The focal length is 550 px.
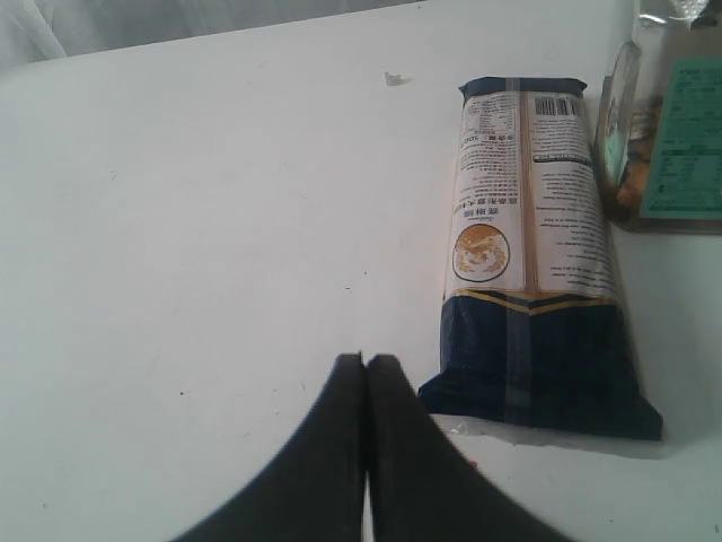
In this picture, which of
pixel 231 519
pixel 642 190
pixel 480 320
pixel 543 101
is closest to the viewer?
pixel 231 519

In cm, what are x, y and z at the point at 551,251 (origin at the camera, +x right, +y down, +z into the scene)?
(9.5, 0.3, 27.7)

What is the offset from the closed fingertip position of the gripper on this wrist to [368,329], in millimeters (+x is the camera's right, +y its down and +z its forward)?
(3, 13, 179)

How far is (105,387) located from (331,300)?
127 millimetres

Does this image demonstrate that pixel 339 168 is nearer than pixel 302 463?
No

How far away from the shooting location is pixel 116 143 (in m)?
0.510

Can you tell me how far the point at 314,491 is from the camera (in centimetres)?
6.9

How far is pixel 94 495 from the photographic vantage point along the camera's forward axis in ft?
0.817

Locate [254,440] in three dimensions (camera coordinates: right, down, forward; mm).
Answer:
(-48, 90, 258)

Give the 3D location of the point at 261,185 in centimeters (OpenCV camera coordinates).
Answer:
(-7.4, -4.6, 42.2)

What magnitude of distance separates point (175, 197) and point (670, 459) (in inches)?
14.04

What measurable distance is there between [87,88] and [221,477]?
1.735 ft

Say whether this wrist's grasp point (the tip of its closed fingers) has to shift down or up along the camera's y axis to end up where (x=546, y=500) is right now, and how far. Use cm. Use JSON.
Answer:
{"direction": "down", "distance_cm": 6.7}

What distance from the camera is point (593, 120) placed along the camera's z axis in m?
0.406

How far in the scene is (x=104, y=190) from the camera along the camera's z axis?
452 mm

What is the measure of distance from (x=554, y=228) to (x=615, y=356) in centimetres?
7.6

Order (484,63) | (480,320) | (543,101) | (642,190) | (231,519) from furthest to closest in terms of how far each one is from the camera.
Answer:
1. (484,63)
2. (543,101)
3. (642,190)
4. (480,320)
5. (231,519)

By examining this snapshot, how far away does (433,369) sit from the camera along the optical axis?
0.272 m

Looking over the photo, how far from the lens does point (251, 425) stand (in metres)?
0.264

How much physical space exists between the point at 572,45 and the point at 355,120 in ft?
0.711

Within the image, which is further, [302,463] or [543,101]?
[543,101]

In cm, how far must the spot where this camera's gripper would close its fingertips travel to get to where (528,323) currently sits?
14.9

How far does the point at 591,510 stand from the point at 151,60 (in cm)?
64.3

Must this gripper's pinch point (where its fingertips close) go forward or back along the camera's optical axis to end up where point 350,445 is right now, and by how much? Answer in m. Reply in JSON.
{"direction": "back", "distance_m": 0.038}

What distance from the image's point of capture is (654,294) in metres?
0.288

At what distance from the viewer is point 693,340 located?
26.4 cm

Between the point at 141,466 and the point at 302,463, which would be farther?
the point at 141,466
